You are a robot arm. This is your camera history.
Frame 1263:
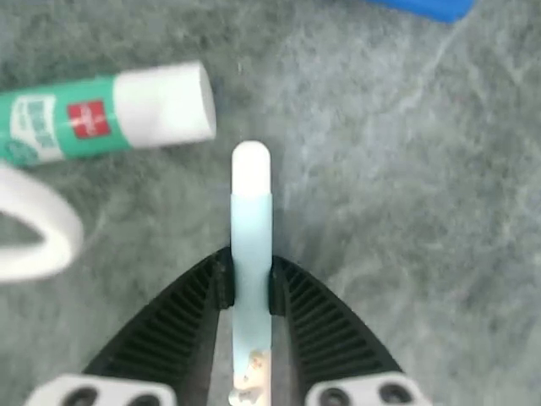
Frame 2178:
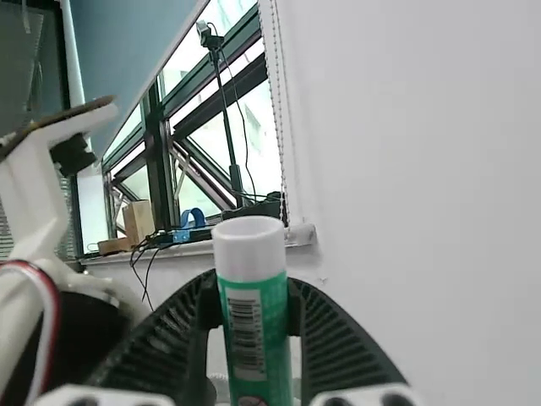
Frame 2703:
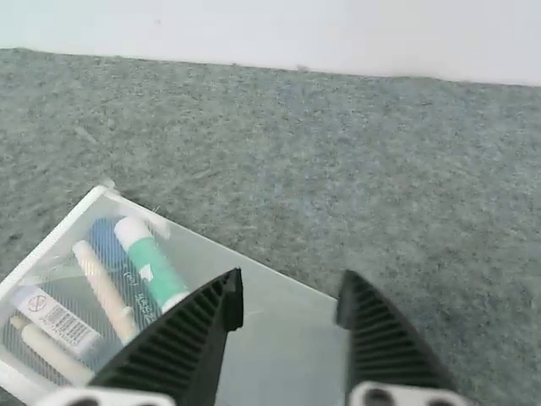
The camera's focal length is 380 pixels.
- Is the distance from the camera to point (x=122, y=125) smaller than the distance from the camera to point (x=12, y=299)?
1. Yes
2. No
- 2.
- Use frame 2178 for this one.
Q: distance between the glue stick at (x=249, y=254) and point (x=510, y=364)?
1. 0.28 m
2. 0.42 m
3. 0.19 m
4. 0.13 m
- 2.
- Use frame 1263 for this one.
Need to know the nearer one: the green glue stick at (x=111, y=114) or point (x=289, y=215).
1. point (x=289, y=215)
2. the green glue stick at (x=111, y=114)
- 2.
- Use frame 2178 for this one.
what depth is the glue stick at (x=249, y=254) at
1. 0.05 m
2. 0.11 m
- 2.
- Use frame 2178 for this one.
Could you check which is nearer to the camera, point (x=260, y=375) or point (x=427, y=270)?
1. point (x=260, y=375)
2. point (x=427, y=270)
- 1.
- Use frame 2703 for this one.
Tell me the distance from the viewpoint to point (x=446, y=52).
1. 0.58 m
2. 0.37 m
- 2.
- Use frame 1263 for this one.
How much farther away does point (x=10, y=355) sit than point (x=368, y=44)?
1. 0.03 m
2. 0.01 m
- 1.
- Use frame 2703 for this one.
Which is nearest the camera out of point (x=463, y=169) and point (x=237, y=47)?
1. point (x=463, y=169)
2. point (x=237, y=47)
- 1.
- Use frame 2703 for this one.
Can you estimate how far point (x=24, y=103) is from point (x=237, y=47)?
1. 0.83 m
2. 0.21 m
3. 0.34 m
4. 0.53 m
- 2.
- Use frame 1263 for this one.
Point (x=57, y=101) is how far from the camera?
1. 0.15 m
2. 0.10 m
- 2.
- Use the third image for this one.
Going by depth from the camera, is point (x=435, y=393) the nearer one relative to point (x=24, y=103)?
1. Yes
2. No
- 1.
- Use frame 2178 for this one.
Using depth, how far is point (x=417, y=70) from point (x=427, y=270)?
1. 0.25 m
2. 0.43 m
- 1.
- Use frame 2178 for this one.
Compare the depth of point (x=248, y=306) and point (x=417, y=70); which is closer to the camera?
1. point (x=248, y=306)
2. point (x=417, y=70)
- 1.
